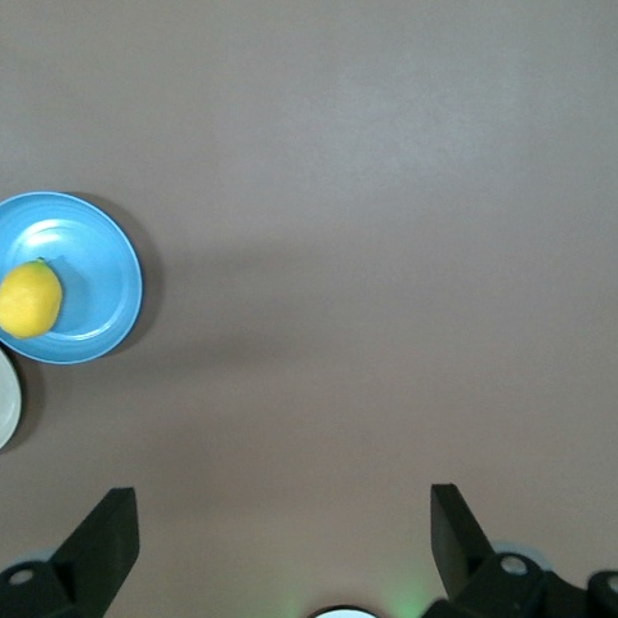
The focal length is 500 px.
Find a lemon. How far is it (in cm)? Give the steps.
Location: (27, 299)
Endpoints: (16, 267), (39, 335)
Size in pixels = sqrt((39 - 16)**2 + (335 - 267)**2) = 72 px
Actual size ~ 7.6 cm
Distance from the camera = focal length * actual size / size in pixels = 500 * 7.6 / 72 = 52.8 cm
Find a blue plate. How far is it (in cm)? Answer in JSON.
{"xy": [59, 228], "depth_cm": 55.7}
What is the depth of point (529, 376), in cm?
61.6
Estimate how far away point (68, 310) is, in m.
0.58
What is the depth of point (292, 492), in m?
0.65
